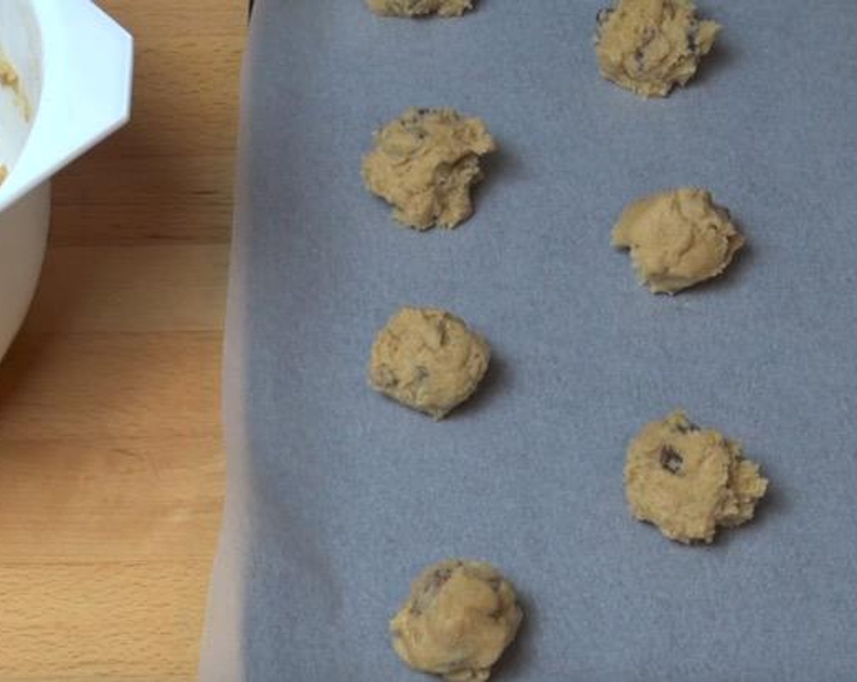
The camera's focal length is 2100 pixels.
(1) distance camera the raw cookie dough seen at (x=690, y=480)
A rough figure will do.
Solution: About 66 centimetres.
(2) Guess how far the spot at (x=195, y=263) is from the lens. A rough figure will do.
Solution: About 69 centimetres.
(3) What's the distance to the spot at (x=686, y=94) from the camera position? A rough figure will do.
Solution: About 76 centimetres.
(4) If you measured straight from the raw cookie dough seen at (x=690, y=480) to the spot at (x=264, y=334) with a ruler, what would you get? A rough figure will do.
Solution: About 15 centimetres.
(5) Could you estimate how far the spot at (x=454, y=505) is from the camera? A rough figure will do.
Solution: About 66 centimetres.
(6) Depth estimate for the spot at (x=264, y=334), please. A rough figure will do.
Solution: About 69 centimetres.
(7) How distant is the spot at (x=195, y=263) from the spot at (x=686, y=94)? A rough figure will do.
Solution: About 19 centimetres.
